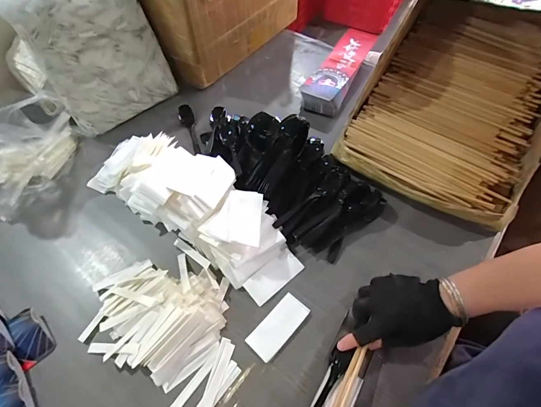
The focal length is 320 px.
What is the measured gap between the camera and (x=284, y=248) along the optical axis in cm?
53.4

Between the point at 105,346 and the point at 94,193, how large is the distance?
0.942ft

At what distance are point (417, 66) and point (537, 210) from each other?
395mm

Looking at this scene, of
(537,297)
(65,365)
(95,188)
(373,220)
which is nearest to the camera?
(537,297)

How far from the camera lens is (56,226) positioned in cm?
58.2

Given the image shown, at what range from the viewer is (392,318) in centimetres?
44.0

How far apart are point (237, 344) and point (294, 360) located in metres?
0.084

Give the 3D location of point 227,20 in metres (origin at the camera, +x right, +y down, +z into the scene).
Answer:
(-0.097, -0.408, 0.720)

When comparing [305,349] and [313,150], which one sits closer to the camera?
[305,349]

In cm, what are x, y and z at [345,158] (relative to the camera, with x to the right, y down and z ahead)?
(13.8, -8.2, 59.5)

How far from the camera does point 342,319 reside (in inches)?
18.74

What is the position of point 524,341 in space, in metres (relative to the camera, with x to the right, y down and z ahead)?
(0.207, 0.112, 0.263)

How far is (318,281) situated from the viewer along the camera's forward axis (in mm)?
511

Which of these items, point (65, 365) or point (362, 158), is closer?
point (65, 365)

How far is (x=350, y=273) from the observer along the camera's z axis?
1.688ft

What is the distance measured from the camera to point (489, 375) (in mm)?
258

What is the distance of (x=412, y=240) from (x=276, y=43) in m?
0.624

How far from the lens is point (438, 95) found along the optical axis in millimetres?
630

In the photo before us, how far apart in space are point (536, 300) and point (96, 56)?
79.0cm

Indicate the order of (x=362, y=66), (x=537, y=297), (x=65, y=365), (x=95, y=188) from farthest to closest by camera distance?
(x=362, y=66) > (x=95, y=188) > (x=65, y=365) > (x=537, y=297)

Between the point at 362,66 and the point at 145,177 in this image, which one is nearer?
the point at 145,177

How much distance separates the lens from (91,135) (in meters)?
0.693

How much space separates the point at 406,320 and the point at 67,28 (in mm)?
726
